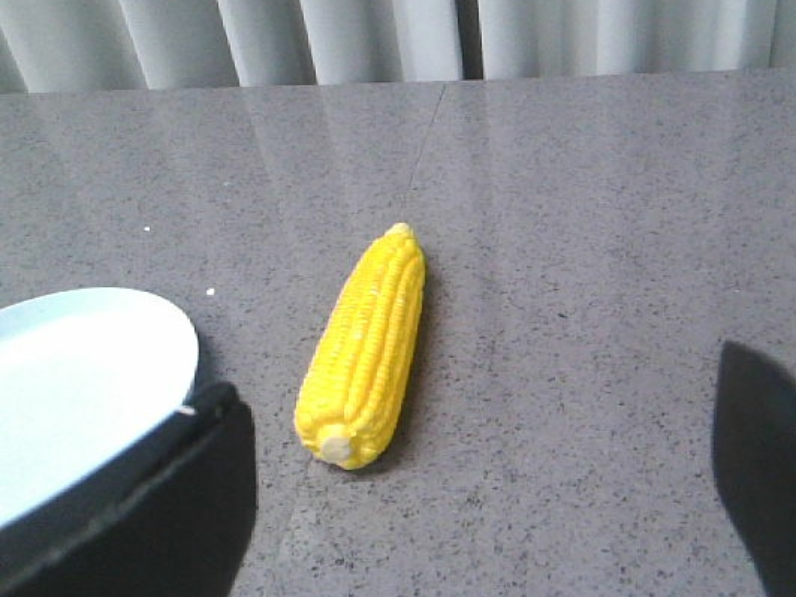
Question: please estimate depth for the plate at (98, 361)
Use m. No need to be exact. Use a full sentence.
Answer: The plate at (98, 361) has a depth from the camera of 0.44 m.

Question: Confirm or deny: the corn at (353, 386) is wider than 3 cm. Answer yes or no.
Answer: Yes

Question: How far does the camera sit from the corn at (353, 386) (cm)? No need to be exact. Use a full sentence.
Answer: The range from the camera to the corn at (353, 386) is 34 cm.

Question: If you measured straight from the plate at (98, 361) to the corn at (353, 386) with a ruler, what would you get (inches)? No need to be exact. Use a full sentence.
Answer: The distance of the plate at (98, 361) from the corn at (353, 386) is about 7 in.

